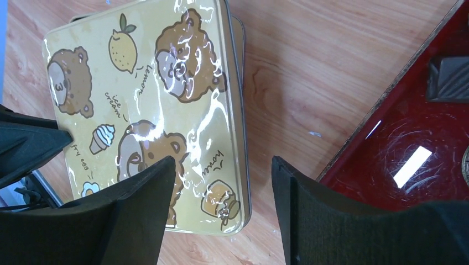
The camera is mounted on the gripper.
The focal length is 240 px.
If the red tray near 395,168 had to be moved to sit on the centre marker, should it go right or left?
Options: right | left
left
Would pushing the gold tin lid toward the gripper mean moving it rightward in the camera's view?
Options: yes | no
yes
